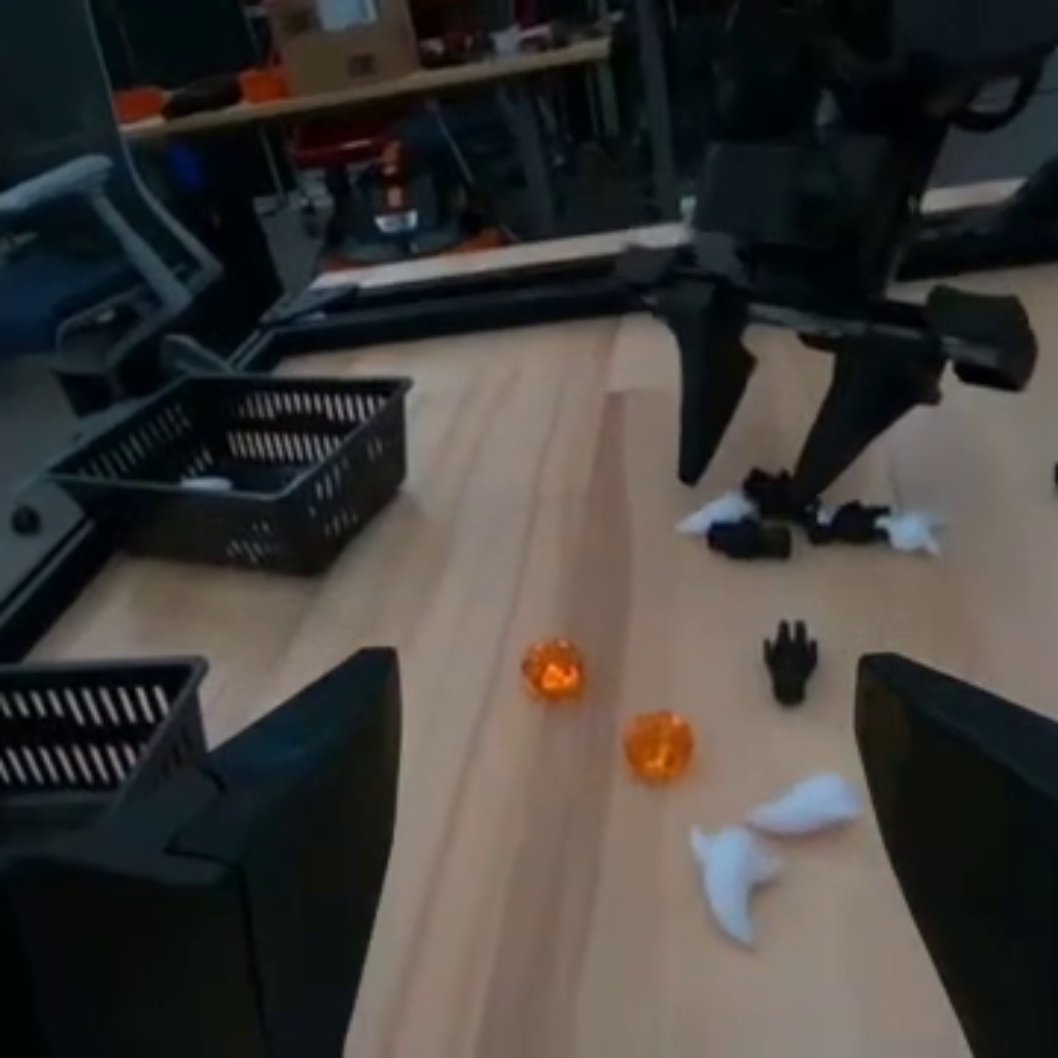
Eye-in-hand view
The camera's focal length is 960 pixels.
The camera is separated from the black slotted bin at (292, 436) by 51.7 centimetres.
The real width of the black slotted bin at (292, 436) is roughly 16.9 centimetres.
